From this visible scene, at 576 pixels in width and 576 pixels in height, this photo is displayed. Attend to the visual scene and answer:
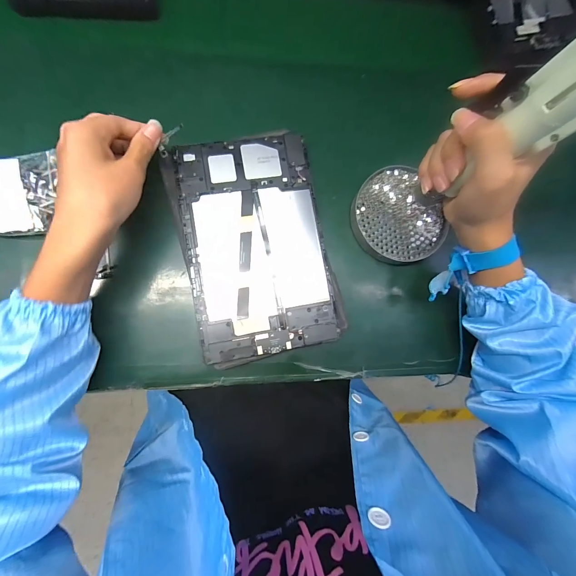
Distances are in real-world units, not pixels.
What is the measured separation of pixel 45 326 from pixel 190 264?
131 mm

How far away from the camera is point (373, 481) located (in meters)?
0.31

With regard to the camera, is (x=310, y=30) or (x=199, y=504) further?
(x=310, y=30)

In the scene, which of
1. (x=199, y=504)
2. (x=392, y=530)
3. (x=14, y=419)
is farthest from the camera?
(x=199, y=504)

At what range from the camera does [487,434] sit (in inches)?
12.25

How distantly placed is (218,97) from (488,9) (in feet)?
1.25

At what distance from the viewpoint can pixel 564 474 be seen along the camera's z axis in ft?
0.77

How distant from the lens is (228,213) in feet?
1.05

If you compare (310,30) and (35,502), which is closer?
(35,502)

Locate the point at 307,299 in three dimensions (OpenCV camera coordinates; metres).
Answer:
(0.021, 0.012, 0.317)

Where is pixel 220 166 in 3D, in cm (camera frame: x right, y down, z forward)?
(-7.6, -13.5, 32.2)

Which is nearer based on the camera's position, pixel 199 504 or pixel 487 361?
pixel 199 504

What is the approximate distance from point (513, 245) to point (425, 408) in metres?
1.04

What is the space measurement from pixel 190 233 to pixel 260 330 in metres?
0.13

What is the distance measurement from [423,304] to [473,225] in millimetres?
125

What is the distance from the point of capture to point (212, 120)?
1.274ft

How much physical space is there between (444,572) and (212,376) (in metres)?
0.25

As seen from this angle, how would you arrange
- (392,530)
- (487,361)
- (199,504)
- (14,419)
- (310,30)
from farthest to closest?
1. (310,30)
2. (487,361)
3. (199,504)
4. (392,530)
5. (14,419)

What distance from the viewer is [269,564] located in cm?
23.8

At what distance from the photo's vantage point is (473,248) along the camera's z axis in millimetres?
267

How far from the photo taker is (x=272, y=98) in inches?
15.39

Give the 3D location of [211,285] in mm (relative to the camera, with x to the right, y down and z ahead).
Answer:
(-81, -2, 306)

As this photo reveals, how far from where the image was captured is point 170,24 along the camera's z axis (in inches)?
14.05
